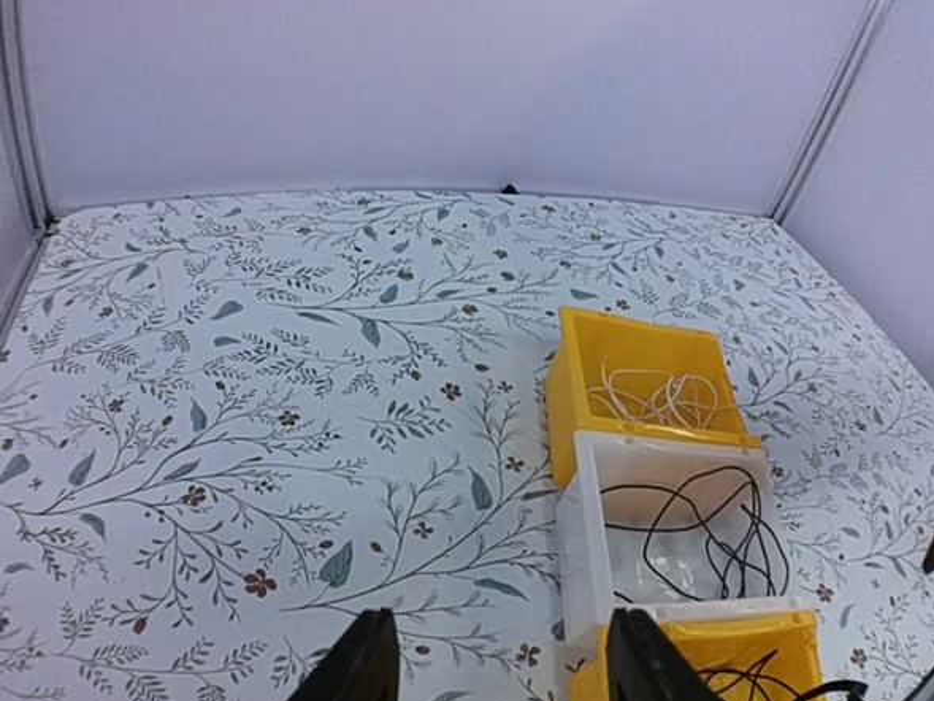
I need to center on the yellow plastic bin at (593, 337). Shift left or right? right
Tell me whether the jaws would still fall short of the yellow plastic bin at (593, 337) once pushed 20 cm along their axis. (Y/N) Y
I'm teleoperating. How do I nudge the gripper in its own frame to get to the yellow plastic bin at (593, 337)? right by 6.9 cm, then down by 7.3 cm, then forward by 31.8 cm
